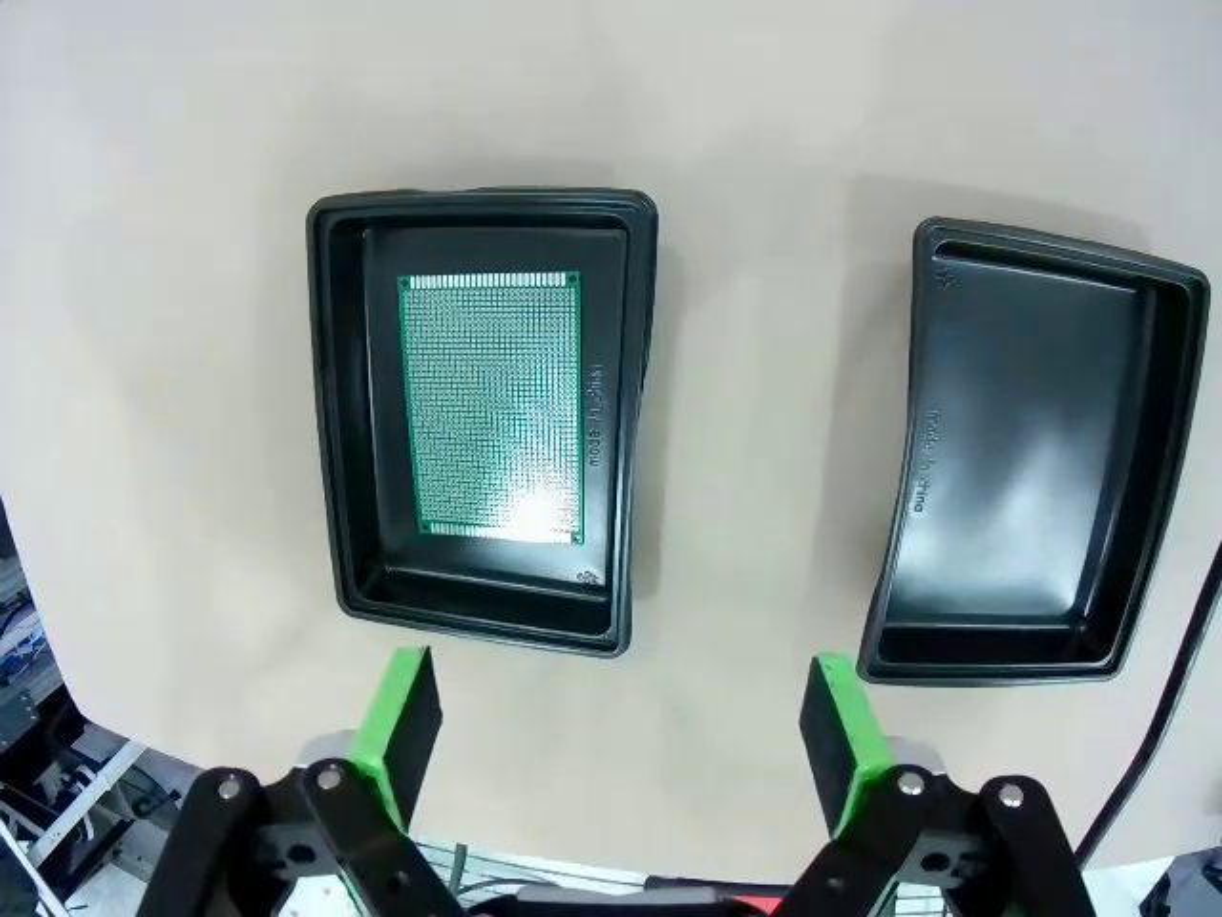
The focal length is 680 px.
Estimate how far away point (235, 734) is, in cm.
40.8
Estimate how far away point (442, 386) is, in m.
0.292
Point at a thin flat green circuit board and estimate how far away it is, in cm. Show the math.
Pixel: (493, 407)
Endpoints: (488, 273), (494, 538)
Span in the image = sqrt((494 - 488)^2 + (538 - 273)^2) = 265 px
True span: about 12.0 cm
Distance from the camera = focal length * true span / span in the image = 680 * 12.0 / 265 = 30.8 cm
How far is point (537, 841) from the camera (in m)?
0.386
